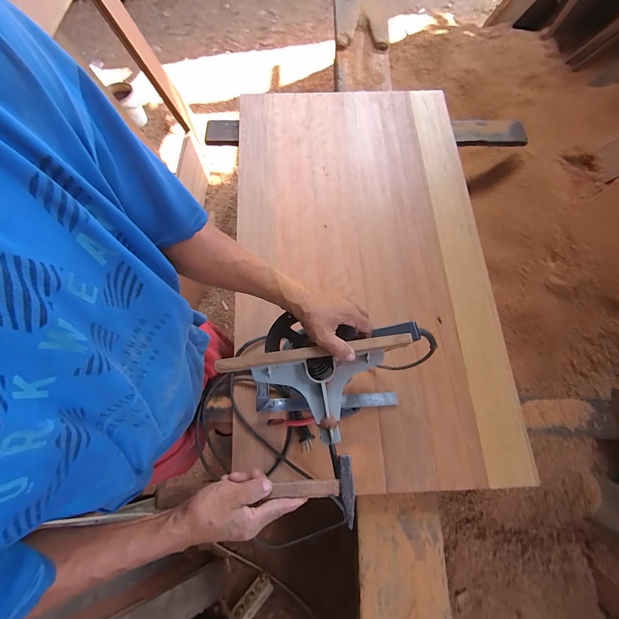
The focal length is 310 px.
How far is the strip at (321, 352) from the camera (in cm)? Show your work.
Endpoints: (215, 367), (412, 339)
True span ≈ 31.2 cm
Span in pixels = √((412 - 215)² + (367 - 339)²) = 199 px
Depth = focal length · true span / span in pixels = 310 · 31.2 / 199 = 48.6 cm
